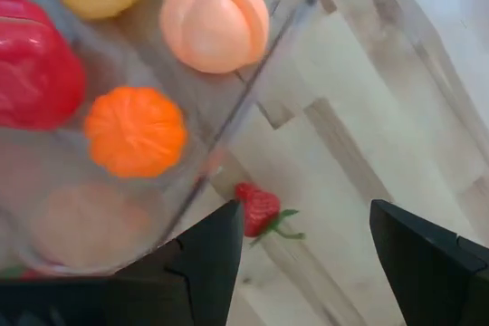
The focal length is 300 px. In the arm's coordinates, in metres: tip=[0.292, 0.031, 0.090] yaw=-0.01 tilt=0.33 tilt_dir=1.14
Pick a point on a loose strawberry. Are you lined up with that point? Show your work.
Loose strawberry: pixel (258, 208)
Spot straight below the gripper: (282, 180)
Offset right in the image ≈ -0.018 m
Offset up in the image ≈ -0.014 m
Image right, in the arm's axes = (cos(yaw), sin(yaw)) = (cos(-0.01), sin(-0.01)) = (1.000, -0.010)
Image up, in the arm's axes = (-sin(yaw), cos(yaw)) = (0.010, 1.000)
Move = offset right · image right + offset up · image up = -0.018 · (1.000, -0.010) + (-0.014) · (0.010, 1.000) = (-0.018, -0.014) m
Target = tip + move = (0.292, 0.031) + (-0.018, -0.014) = (0.274, 0.017) m
Distance to move = √((-0.018)² + (-0.014)²) = 0.023 m
Lined up (within 0.02 m)? 0.023 ≥ 0.02, so no
